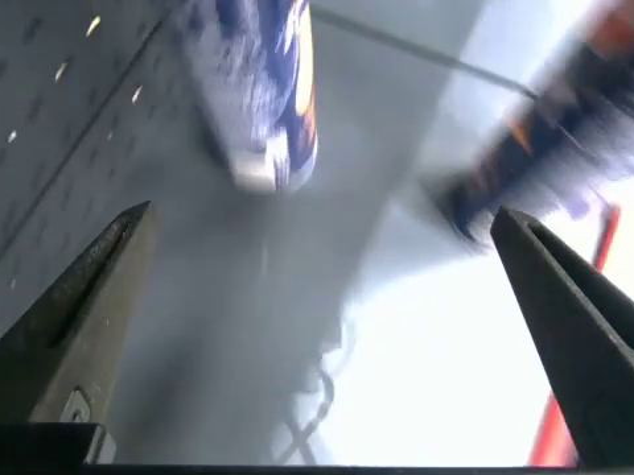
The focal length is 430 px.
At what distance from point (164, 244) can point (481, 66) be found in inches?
9.91

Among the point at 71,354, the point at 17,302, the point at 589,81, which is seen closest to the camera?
the point at 71,354

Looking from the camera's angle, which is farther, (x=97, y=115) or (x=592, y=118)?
(x=97, y=115)

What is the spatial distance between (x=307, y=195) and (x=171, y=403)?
150 mm

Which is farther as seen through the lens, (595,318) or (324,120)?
(324,120)

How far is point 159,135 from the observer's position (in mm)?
294

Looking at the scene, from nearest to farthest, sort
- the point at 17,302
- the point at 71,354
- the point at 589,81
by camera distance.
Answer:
the point at 71,354, the point at 589,81, the point at 17,302

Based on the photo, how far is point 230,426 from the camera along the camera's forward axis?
0.238 m

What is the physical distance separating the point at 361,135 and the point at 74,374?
0.827 ft

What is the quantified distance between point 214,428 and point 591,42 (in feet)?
0.797

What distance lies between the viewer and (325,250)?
271 mm

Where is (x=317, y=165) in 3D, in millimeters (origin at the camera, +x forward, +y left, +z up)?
(290, 0, 48)

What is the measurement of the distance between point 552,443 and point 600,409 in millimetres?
191

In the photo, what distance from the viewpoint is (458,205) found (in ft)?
0.874

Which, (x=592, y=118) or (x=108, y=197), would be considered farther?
(x=108, y=197)

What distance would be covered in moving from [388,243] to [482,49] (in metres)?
0.165

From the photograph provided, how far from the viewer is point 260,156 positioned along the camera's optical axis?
0.241 meters

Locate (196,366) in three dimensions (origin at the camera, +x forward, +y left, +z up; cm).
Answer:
(24.8, 7.0, -7.5)

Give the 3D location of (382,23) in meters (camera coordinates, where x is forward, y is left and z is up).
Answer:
(0.329, -0.049, 0.161)

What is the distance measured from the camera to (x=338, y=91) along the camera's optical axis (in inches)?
12.17

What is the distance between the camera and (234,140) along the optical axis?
0.740 feet

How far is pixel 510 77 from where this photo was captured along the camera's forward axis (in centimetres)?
31.3

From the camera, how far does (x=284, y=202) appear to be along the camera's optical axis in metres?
0.281
